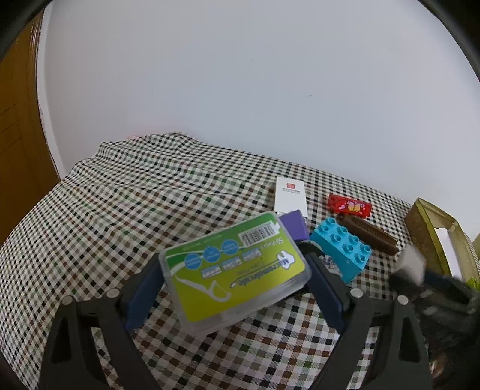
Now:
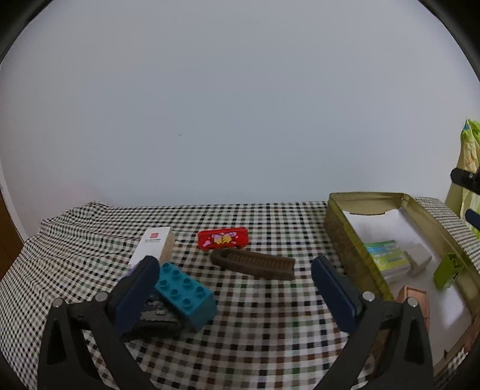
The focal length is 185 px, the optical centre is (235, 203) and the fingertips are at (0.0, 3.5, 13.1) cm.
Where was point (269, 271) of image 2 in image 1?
[385, 245]
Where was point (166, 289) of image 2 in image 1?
[338, 243]
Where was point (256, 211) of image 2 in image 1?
[359, 190]
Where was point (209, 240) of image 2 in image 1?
[344, 205]
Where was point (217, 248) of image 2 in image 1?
[347, 213]
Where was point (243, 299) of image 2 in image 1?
[368, 264]
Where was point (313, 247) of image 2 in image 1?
[401, 235]
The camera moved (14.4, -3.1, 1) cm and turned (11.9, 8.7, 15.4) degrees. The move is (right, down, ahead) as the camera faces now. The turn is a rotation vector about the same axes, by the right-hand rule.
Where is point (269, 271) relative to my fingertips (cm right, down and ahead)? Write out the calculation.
In image 1: (385, 245)
Lens distortion: too large to triangulate
Estimated depth ≈ 18.7 cm
Right of the camera ≈ 3.7 cm
Down from the camera ≈ 7.4 cm
From the fingertips = (right, down, depth) − fingertips = (3.7, 7.4, 18.7) − (0.0, 3.5, 13.1) = (3.7, 3.9, 5.6) cm
Between the fingers? no
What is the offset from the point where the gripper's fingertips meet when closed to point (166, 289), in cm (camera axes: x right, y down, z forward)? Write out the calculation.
In image 1: (338, 243)
Lens distortion: too large to triangulate
Estimated depth ≈ 14.2 cm
Right of the camera ≈ -6.0 cm
Down from the camera ≈ 7.6 cm
From the fingertips = (right, down, depth) − fingertips = (-6.0, 7.6, 14.2) − (0.0, 3.5, 13.1) = (-6.0, 4.1, 1.1) cm
Between the fingers? no
